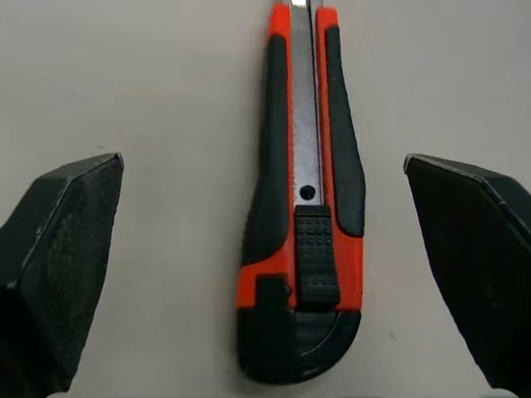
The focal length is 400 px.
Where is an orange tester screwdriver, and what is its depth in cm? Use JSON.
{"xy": [300, 278], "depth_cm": 12.2}
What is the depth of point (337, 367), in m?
0.119
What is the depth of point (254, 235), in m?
0.132
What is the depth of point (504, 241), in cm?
6.5
